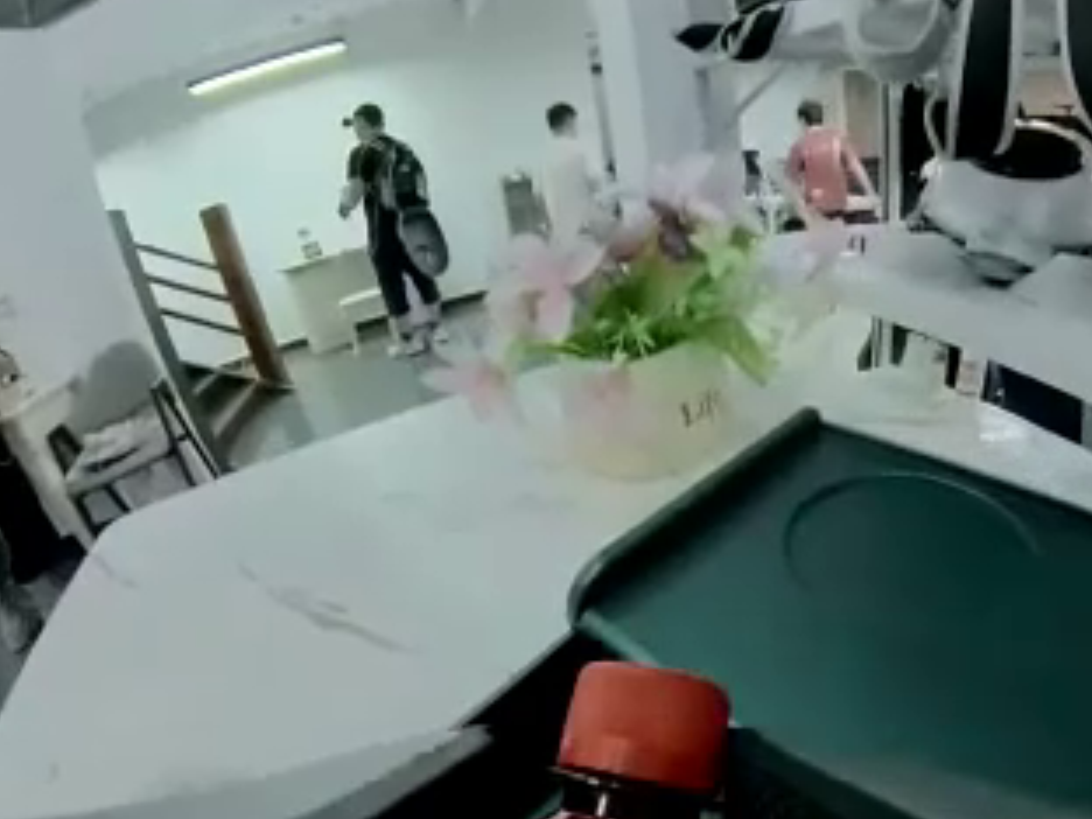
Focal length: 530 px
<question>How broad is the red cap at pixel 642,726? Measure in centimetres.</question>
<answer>I'd put it at 2 centimetres.</answer>
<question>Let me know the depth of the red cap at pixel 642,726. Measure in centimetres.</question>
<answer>Roughly 9 centimetres from the viewpoint.</answer>
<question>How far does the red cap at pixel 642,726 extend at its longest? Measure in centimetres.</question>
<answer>3 centimetres, roughly.</answer>
